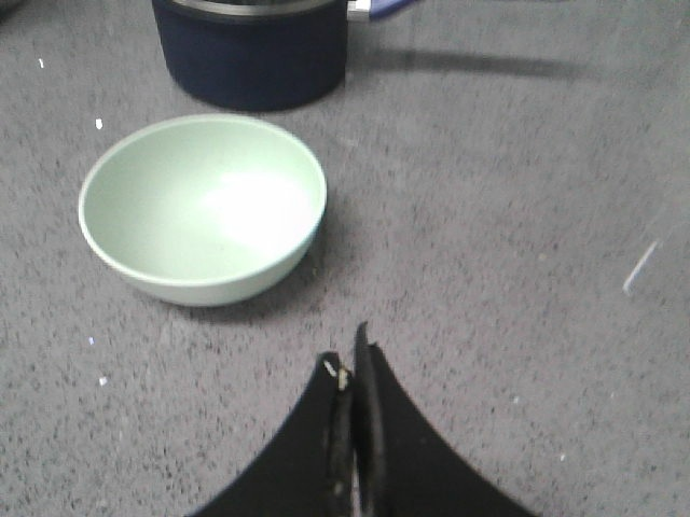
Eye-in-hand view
Query: Need depth of pixel x=219, y=379 from the camera. Report lengths in millimetres.
Result: 285mm
Query: Camera distance of pixel x=469, y=124 (millimetres)?
Result: 435mm
Query: Checking: how far is pixel x=277, y=448 from my camera right now (millimetres)?
Result: 77mm
Query: What's the camera's distance to pixel x=333, y=389 (millimetres)?
Result: 94mm
